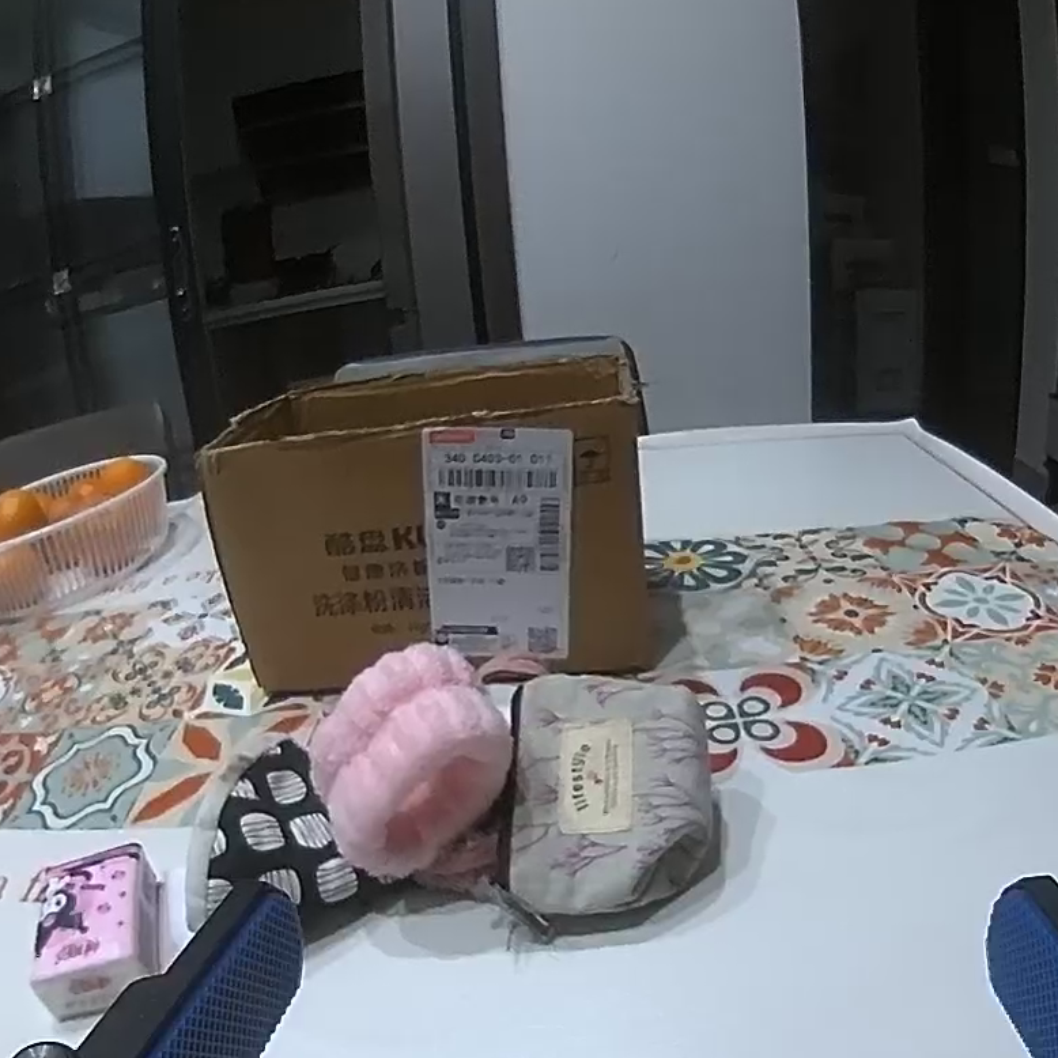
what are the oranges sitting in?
a white plastic basket
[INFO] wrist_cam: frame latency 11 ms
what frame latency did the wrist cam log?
The wrist cam logged a frame latency of 11 ms.
Quick one: depth of the grey fabric pouch @ (615,803)?
311 mm.
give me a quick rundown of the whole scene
A table with a colorful floral tile-pattern covering holds an open cardboard box with a shipping label. In front of it are a fluffy pink item, a grey pouch, a black-and-white patterned fabric item and a small pink cartoon package, with a basket of orange fruit off to the left. Behind the table there's a pale wall and dark glass-paned doors.
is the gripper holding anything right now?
No, the blue jaws are open with nothing gripped between them.
how wide would u say the grey fabric pouch @ (615,803) is
76 mm.
